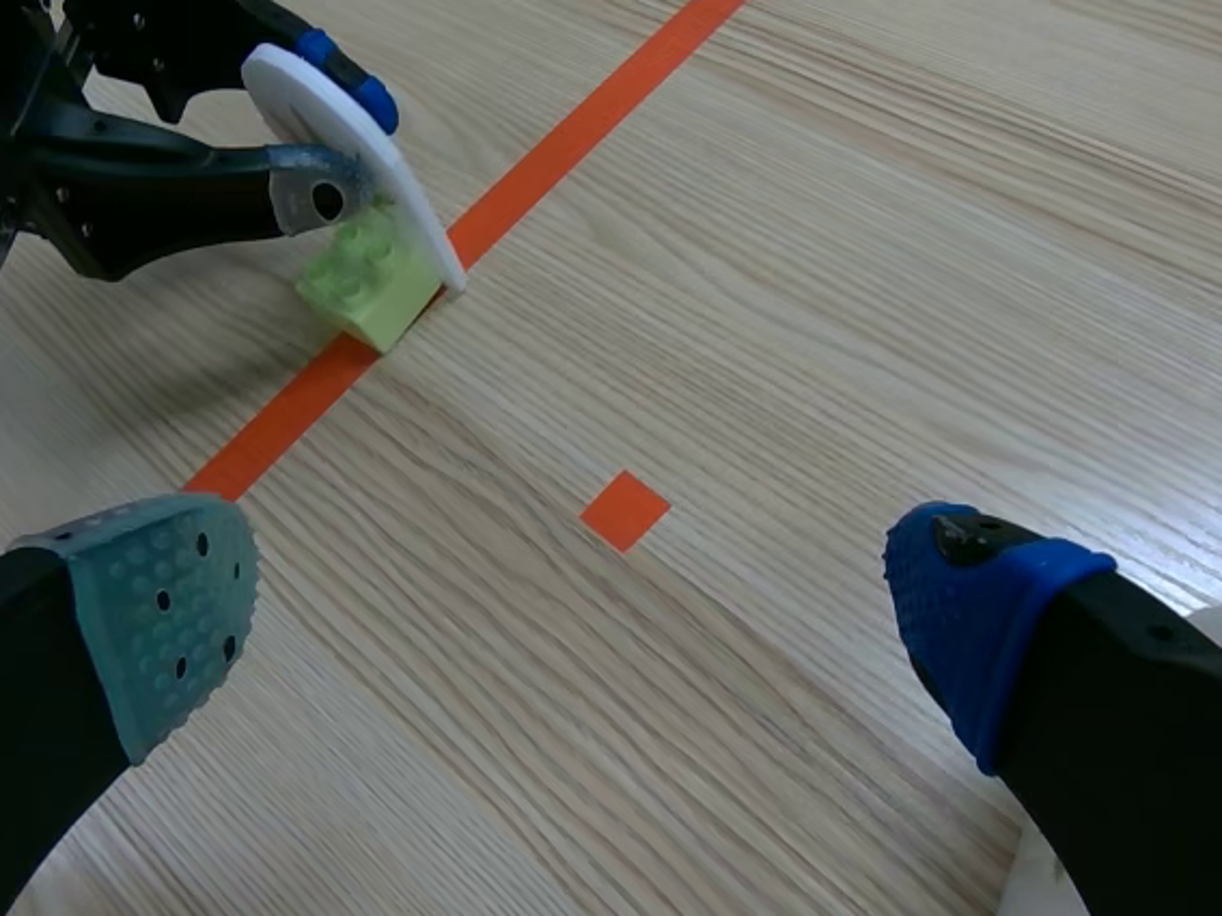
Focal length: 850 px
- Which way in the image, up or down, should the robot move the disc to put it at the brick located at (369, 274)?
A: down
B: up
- A
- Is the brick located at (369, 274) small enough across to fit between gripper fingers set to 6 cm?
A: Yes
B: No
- A
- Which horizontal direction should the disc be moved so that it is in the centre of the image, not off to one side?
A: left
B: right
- B
